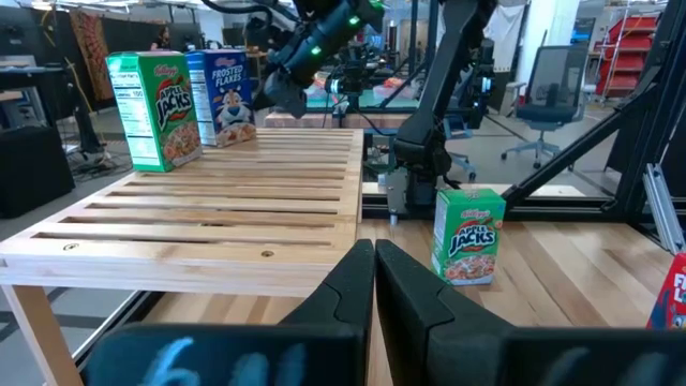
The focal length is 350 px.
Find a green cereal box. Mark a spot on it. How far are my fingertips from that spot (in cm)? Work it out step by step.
Where the fingertips would meet: pixel (377, 256), depth: about 11.0 cm
Green cereal box: pixel (470, 209), depth: about 42.2 cm
Forward = object depth - fingertip depth = 42.2 - 11.0 = 31.2 cm
Right of the fingertips: about 14.1 cm
Down from the fingertips: about -0.2 cm
Distance = sqrt(forward^2 + right^2 + down^2) = sqrt(31.2^2 + 14.1^2 + (-0.2)^2) = 34.2 cm
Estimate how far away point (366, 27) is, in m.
0.468
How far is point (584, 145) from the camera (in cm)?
56.8
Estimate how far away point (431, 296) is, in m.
0.069
